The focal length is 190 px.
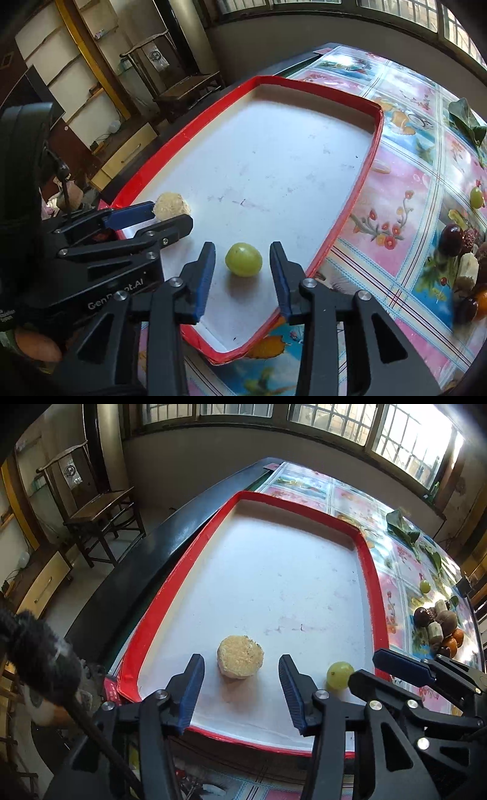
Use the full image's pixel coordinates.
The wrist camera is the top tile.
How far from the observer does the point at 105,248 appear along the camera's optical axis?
0.266ft

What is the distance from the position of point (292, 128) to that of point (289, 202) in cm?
10.1

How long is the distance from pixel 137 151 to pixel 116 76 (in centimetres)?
78.9

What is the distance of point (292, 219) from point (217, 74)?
1376 mm

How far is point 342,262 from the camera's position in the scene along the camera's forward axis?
0.122 m

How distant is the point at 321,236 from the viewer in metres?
0.134

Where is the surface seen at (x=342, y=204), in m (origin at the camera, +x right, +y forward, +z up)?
(0.086, 0.143, -0.003)

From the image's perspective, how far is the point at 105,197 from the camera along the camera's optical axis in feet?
0.796

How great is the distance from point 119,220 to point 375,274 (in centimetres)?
21.8

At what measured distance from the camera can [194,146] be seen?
9.05 inches

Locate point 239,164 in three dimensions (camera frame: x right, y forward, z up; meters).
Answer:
(-0.002, 0.194, 0.039)

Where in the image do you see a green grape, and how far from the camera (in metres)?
(243,260), 0.121 metres

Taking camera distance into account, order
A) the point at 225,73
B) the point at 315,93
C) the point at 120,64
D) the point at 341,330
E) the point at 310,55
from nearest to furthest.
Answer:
the point at 341,330
the point at 315,93
the point at 310,55
the point at 120,64
the point at 225,73

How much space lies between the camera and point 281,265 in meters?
0.094

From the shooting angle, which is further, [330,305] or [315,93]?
[315,93]

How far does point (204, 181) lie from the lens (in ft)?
0.638

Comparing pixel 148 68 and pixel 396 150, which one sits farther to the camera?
pixel 148 68

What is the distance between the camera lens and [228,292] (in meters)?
0.130
